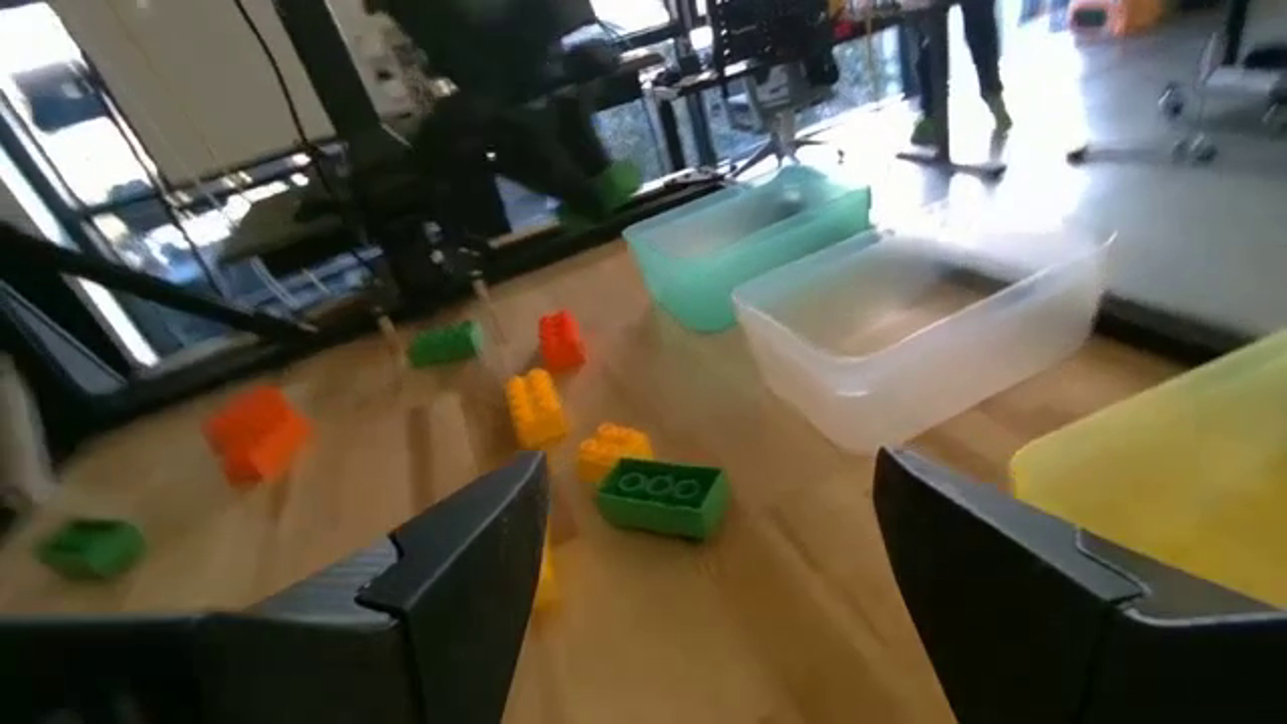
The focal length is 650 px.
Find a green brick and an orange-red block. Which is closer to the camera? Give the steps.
Green brick: at (664, 499), depth ≈ 33.4 cm
Orange-red block: at (560, 332), depth ≈ 53.5 cm
Comparison: 33.4 < 53.5
Closer: green brick
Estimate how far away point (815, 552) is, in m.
0.305
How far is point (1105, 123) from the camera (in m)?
3.212
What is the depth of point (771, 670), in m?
0.259
